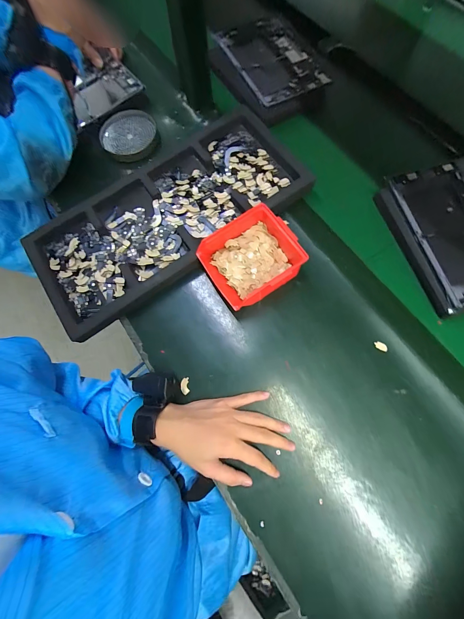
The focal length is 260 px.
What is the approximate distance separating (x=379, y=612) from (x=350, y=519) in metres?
0.10

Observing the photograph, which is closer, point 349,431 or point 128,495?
point 128,495

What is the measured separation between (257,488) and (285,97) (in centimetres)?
70.5

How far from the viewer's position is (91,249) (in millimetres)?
466

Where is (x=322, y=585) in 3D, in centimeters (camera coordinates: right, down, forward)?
(11.6, 35.3, 33.7)

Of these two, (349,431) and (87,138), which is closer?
(349,431)

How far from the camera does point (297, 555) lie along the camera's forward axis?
1.138 feet

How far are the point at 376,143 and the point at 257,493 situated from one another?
3.148ft

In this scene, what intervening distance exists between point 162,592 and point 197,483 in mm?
198

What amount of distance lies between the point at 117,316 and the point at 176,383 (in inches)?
5.85

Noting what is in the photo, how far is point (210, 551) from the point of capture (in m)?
0.42

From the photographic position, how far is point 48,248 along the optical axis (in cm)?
47.2

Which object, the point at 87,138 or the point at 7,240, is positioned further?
the point at 7,240

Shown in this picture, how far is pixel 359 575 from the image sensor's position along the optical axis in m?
0.33

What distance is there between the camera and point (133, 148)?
53.9cm

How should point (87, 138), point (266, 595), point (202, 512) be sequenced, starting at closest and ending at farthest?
point (202, 512)
point (87, 138)
point (266, 595)

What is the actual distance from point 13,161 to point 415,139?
3.233ft

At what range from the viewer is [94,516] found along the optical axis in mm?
232

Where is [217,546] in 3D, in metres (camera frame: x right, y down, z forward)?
(-0.022, 0.379, 0.420)

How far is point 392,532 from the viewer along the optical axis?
1.122 feet

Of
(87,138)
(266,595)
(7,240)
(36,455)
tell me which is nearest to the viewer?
(36,455)

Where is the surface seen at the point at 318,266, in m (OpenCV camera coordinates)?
(0.141, -0.071, 0.430)

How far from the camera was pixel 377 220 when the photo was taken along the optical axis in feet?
1.81
